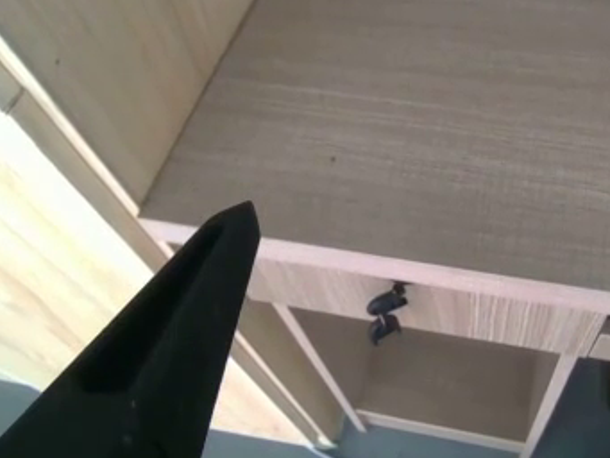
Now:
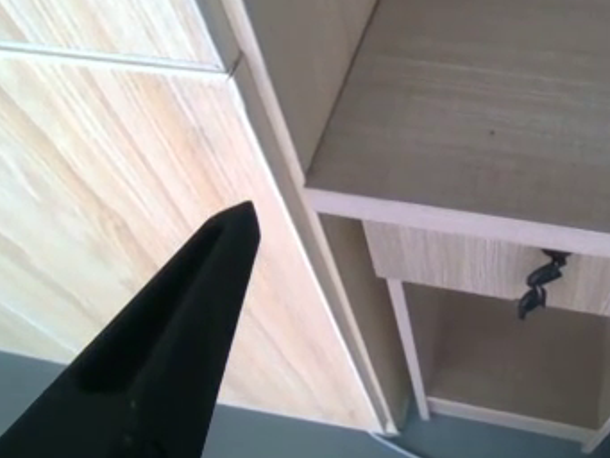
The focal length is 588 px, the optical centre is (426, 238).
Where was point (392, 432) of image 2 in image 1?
[327, 445]
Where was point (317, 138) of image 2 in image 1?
[158, 166]
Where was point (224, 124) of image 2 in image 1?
[24, 159]
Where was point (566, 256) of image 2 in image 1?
[404, 285]
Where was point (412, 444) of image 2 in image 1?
[349, 457]
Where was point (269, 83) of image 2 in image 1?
[63, 118]
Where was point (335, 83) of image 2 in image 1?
[179, 109]
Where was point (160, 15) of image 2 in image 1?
out of view
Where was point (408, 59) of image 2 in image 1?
[263, 83]
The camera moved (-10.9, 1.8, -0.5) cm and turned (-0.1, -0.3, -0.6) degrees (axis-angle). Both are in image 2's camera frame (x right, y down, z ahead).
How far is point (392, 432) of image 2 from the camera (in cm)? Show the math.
In image 1: (327, 445)
Lens distortion: small
Without the rotation = (327, 445) rotated by (0.1, 0.3, 0.6) degrees = (328, 443)
Disparity in x = 328 − 392 = -64 px
Pixels from centre = 328 − 426 = -98 px
Depth = (focal length × move right − pixels from centre × move ahead) ÷ disparity = (588 × (-10.9) − (-98) × (-0.5)) ÷ (-64) = (-6409.2 − 49) ÷ (-64) = -6458.2 ÷ (-64) = 100.9 cm
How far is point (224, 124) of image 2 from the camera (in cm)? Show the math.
In image 1: (24, 159)
Lens distortion: small
Without the rotation = (24, 159) rotated by (0.1, 0.3, 0.6) degrees = (29, 154)
Disparity in x = 29 − 224 = -195 px
Pixels from centre = 29 − 426 = -397 px
Depth = (focal length × move right − pixels from centre × move ahead) ÷ disparity = (588 × (-10.9) − (-397) × (-0.5)) ÷ (-195) = (-6409.2 − 198.5) ÷ (-195) = -6607.7 ÷ (-195) = 33.9 cm
